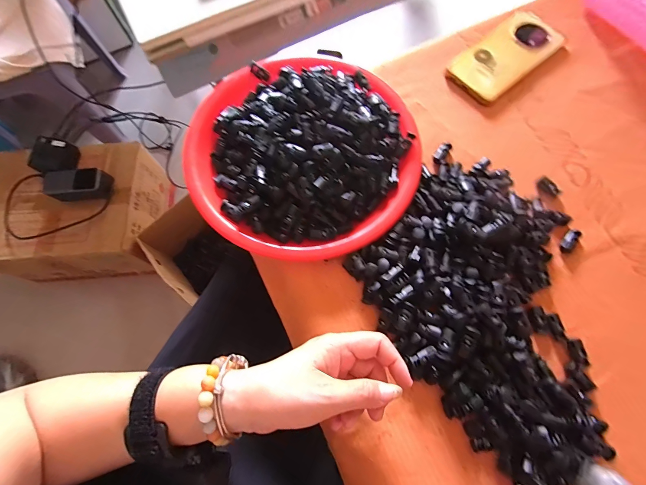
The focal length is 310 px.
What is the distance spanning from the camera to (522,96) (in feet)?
1.358

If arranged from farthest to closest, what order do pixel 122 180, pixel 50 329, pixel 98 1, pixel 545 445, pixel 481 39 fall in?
pixel 50 329
pixel 98 1
pixel 122 180
pixel 481 39
pixel 545 445

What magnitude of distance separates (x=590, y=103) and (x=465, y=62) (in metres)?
0.160

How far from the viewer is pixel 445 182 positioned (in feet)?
1.191

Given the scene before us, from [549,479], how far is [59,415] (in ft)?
1.312

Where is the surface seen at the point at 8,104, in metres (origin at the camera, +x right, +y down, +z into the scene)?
(-1.023, -0.444, 0.995)

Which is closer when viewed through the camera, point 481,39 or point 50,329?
point 481,39

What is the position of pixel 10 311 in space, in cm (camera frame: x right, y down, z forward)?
(-97.0, 21.4, 92.9)

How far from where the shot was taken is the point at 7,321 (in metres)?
0.934

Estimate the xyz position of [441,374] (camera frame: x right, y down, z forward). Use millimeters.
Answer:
(107, 120, 285)

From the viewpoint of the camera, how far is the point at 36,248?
0.655 meters

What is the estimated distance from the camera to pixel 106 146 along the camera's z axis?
0.753 metres

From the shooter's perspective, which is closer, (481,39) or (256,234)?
(256,234)

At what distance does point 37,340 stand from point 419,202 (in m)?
1.315

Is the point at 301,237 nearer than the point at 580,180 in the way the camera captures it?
Yes

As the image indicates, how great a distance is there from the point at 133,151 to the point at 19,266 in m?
0.360

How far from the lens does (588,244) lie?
0.348 metres

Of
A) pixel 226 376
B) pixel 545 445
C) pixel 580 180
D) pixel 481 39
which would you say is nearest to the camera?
pixel 226 376

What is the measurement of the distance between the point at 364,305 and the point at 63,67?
2.860 feet

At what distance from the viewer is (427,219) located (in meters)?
0.330

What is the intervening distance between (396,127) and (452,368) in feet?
0.842

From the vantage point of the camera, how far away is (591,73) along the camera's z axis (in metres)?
0.423

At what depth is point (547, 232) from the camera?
0.339 meters
